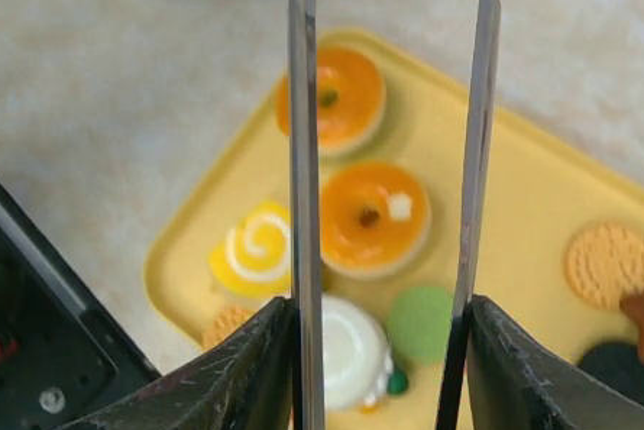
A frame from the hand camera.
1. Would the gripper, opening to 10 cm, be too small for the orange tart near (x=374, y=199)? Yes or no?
No.
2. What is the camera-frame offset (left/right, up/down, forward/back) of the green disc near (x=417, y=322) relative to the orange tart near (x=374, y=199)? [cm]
2.4 cm to the right, 6.9 cm down and 0.1 cm back.
